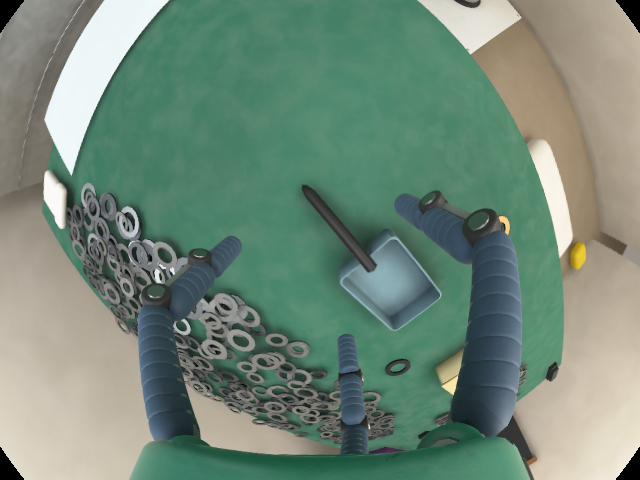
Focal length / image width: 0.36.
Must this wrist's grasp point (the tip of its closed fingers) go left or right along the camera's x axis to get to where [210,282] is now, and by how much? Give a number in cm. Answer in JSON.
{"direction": "left", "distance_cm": 6.4}

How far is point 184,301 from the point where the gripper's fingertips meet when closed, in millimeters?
102

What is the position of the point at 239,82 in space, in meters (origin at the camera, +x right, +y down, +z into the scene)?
(-0.110, -0.216, 0.250)

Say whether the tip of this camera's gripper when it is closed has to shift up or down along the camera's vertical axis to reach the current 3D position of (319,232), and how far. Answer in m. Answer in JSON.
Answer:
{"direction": "up", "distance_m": 0.033}

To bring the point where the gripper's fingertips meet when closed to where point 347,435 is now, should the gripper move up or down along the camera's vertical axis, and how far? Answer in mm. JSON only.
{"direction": "down", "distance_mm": 92}

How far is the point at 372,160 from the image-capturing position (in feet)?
0.941

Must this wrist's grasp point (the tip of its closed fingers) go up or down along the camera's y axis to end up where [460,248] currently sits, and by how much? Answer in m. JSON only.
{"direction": "up", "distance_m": 0.019}

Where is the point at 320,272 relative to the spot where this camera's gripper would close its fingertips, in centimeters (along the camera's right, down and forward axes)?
(-0.5, 2.7, 18.2)

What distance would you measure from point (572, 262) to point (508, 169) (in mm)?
1995

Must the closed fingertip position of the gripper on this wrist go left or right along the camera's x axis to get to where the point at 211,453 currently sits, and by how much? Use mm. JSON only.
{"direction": "left", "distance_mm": 20}

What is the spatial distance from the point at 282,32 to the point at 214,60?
10.5cm

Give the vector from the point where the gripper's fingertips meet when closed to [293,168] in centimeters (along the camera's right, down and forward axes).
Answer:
(-4.1, -11.7, 12.8)

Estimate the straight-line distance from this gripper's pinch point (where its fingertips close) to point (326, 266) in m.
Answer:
0.179

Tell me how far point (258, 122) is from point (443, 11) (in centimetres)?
88.5

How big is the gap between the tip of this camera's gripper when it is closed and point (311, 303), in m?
0.220

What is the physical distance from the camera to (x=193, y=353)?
43.8 centimetres

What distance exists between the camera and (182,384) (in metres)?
0.054

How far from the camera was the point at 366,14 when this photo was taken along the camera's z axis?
0.678 ft

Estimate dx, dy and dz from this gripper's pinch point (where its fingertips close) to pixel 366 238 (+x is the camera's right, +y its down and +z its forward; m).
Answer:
(0.061, -0.024, 0.161)

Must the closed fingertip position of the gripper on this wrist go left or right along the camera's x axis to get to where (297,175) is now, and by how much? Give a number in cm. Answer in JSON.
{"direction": "left", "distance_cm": 3.6}
